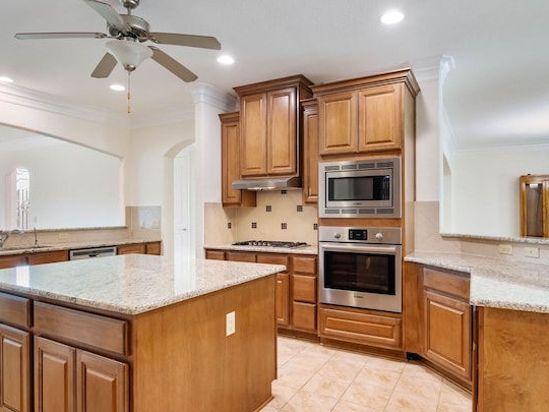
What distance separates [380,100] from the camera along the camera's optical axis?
308 centimetres

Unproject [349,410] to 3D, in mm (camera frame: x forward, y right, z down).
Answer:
(2238, 479, 1308)

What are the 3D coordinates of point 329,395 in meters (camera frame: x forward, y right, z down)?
(2.43, 0.39, 1.31)

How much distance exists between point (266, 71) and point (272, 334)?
2.52 meters

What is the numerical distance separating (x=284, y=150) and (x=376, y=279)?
1.61m

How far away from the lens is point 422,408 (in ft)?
7.40

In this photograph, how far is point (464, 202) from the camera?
742cm

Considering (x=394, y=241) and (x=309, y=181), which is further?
(x=309, y=181)

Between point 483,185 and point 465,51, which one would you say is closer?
point 465,51

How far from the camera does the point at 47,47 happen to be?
3064 mm

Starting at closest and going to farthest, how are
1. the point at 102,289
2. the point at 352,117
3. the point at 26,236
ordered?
the point at 102,289
the point at 352,117
the point at 26,236

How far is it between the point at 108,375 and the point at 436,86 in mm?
3365

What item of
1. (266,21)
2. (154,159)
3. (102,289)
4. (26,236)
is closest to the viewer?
(102,289)

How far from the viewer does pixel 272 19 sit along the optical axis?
8.66 ft

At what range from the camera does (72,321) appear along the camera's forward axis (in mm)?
1611

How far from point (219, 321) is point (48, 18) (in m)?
2.47

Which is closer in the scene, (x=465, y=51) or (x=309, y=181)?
(x=465, y=51)

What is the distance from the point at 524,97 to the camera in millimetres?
4267

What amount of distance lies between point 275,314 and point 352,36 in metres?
2.21

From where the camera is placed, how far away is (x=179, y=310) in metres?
1.63

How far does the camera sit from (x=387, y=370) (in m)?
2.83

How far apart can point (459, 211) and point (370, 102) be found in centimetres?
544

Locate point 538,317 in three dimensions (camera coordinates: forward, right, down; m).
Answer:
(1.43, 1.08, 0.46)
